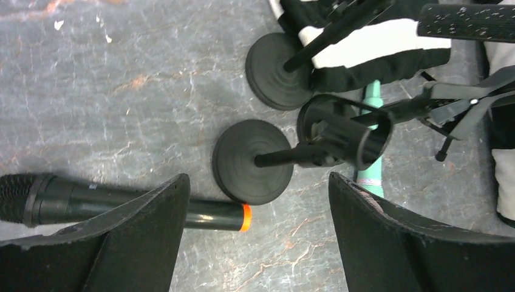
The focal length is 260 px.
closer to fingertips, the mint green microphone seen at x=369, y=176 vs the black microphone seen at x=44, y=199 ... the black microphone
